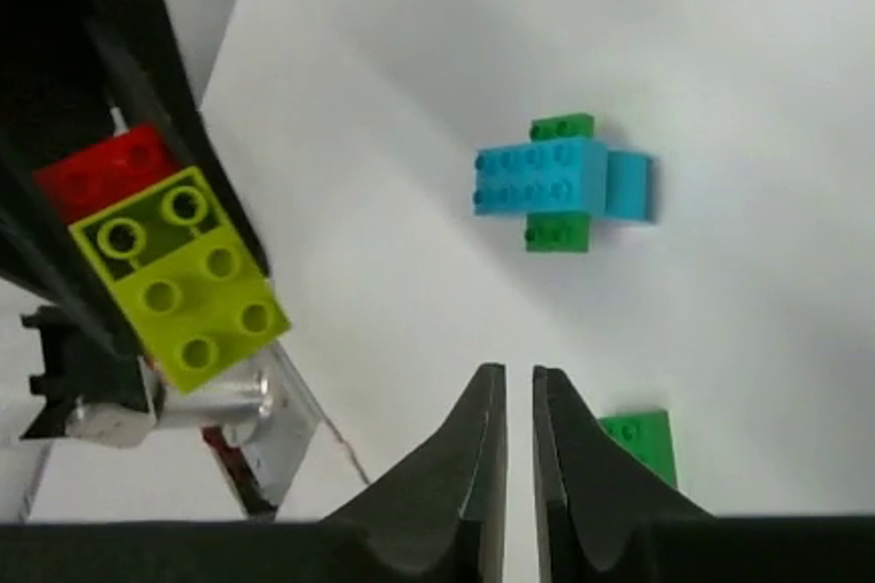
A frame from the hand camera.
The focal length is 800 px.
Input: State whether the gripper appears to the left or right of the green brick at 562,126 in the photo. Format: JSON
Output: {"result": "left"}
Input: Toward the green brick at 562,126: must the yellow-green lego at 165,247 shift left or right in the frame? Format: JSON
Output: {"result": "right"}
Input: Which way, up or down in the image, would the green brick at 562,126 have to slide to end up at the yellow-green lego at 165,247? Format: JSON
Output: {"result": "down"}
Input: The green brick at 562,126: which way does the red lego at 110,171 have to move to get there, right or left? Format: JSON
Output: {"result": "right"}
Input: If the robot picked up the green brick at 562,126 and set it down at the yellow-green lego at 165,247, would the object move farther from the camera or closer to the camera? Format: JSON
Output: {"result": "closer"}
Input: In this wrist-camera image, is the green brick at 562,126 farther from the camera than the red lego at 110,171 or closer to it? Format: JSON
Output: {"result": "farther"}
